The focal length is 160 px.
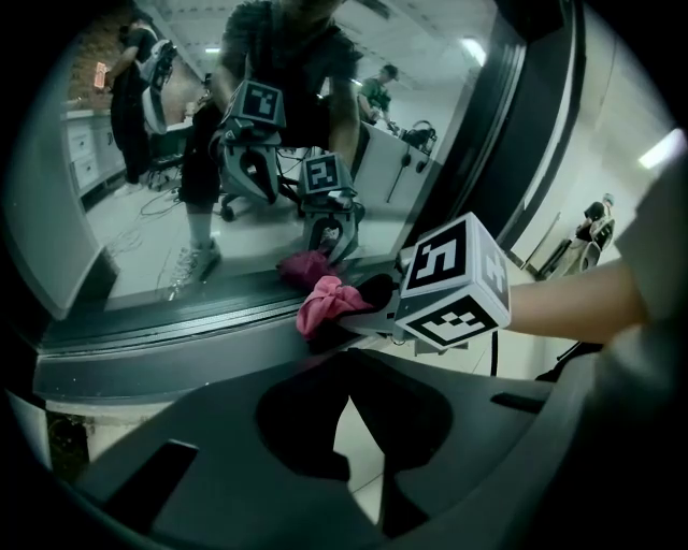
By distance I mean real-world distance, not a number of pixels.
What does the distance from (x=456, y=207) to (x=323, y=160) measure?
0.284 m

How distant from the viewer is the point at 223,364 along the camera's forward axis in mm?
153

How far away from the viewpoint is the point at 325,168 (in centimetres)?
22.9

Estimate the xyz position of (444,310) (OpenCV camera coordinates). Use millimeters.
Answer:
(61, 23, 89)

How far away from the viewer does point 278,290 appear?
0.247 meters

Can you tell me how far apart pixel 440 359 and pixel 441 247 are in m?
0.420

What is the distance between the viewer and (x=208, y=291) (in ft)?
0.668

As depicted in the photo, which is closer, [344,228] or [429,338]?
[429,338]

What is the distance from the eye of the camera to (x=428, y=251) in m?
0.118

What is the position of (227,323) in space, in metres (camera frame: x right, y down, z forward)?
(-0.160, 0.068, 0.184)

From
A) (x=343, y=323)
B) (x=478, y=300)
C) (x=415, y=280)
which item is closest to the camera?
(x=478, y=300)

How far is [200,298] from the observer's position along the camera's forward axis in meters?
0.192

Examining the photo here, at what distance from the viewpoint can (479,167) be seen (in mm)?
233

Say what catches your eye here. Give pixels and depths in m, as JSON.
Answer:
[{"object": "cloth", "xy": [329, 301], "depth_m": 0.201}]

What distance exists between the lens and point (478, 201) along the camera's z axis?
0.831 ft

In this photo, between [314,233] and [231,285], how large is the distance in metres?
0.168

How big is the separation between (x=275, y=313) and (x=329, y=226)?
17.9cm

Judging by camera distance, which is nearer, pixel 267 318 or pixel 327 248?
pixel 267 318
